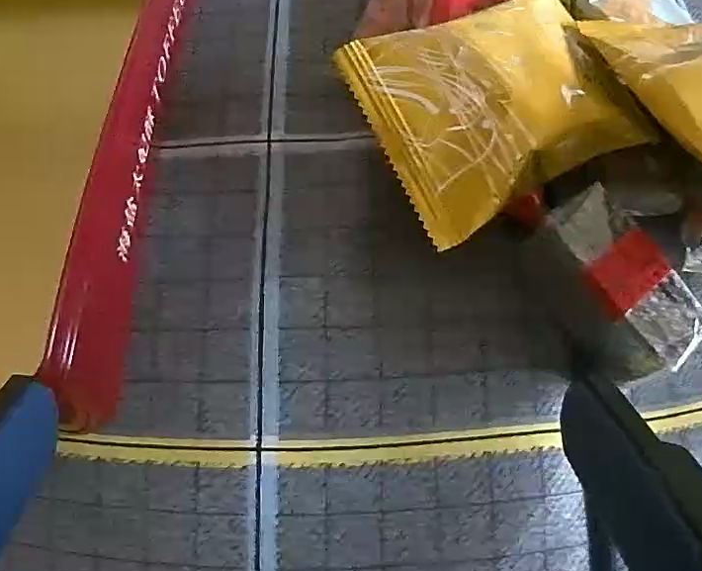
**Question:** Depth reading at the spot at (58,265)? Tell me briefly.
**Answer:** Depth: 196 mm.

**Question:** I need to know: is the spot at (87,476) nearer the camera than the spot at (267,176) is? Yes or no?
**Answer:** Yes

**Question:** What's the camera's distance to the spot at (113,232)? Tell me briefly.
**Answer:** Close to 167 mm.

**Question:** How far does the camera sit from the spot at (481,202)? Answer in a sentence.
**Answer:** The spot at (481,202) sits about 175 mm away.

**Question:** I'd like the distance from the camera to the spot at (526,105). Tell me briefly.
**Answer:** Estimated at 175 mm.

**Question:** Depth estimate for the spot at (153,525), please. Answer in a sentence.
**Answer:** I'd estimate 167 mm.

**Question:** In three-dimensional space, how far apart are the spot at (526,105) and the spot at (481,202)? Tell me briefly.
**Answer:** 34 mm or so.

